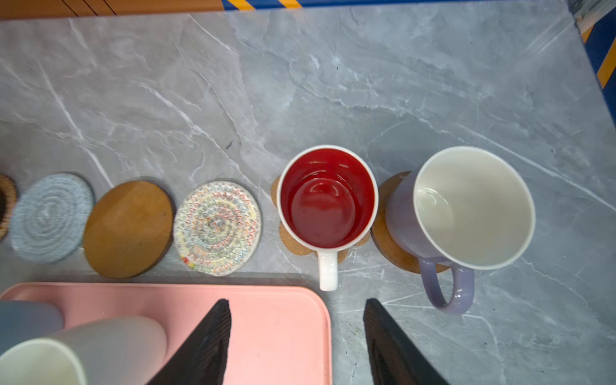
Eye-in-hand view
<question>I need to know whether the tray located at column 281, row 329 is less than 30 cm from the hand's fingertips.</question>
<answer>Yes.</answer>
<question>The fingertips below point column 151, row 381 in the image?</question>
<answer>No.</answer>
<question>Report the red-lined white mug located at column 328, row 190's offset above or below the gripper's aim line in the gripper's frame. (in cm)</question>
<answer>3.1 down</answer>
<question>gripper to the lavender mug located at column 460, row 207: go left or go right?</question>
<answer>right</answer>
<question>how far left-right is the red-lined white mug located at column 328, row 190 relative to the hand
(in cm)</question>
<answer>3.5 to the right</answer>
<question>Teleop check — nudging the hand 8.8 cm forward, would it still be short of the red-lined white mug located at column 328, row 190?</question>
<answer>Yes.</answer>
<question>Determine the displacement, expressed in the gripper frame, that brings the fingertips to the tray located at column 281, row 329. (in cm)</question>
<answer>1.9 to the left; 14.4 down; 8.0 forward</answer>
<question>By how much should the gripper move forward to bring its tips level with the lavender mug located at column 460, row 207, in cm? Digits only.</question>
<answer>12.8</answer>
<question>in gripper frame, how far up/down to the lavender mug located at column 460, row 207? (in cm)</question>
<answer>3.2 down</answer>
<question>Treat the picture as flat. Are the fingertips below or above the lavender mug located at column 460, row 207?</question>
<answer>Below.</answer>
